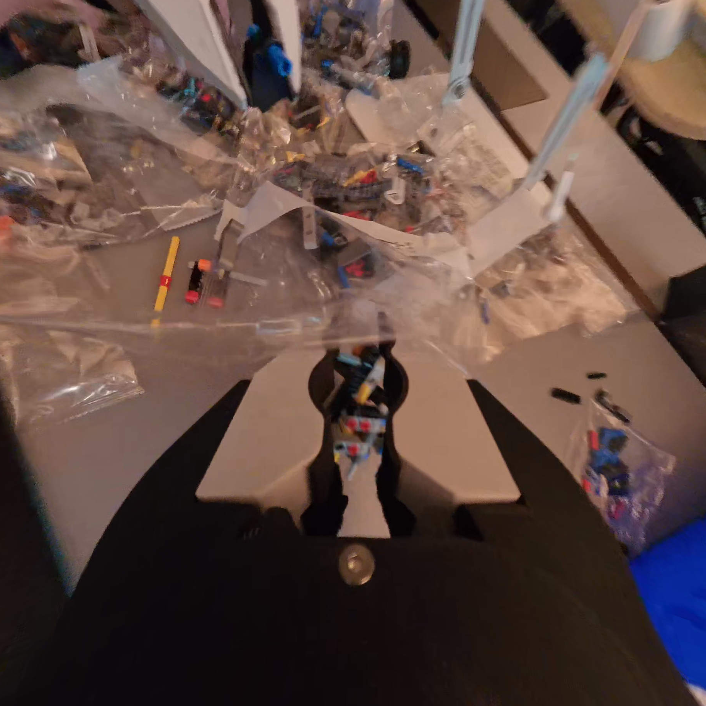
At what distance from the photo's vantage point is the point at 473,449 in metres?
0.073

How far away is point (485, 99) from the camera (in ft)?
1.216

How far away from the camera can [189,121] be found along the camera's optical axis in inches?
10.05

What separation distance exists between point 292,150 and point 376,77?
14.6 cm

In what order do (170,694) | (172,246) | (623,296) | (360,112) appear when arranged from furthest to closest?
(360,112) → (623,296) → (172,246) → (170,694)

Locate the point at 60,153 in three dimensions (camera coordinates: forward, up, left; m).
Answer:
(0.207, 0.132, 0.192)

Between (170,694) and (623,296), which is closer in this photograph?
(170,694)

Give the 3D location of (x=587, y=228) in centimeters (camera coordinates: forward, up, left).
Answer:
(33.8, 13.9, -26.2)

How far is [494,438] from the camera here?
0.075 meters

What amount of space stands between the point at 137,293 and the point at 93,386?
0.067 meters

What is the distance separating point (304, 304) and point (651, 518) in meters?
0.326

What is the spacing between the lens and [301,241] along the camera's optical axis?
9.99 inches

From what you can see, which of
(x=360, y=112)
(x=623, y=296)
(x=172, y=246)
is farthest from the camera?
(x=360, y=112)

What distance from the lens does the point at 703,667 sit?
0.132 meters

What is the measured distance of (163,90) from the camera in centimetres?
25.1

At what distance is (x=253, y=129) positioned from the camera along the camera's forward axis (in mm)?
254

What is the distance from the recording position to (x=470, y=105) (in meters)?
0.352

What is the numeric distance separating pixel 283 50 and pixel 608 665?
17.2 centimetres

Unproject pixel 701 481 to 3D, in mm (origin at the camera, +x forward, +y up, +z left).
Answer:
(268, -113, -307)

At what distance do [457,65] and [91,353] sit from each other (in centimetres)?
40.9

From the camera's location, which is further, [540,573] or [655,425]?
[655,425]

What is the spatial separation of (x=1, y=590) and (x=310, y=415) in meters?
0.192

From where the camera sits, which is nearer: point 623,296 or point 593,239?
point 623,296
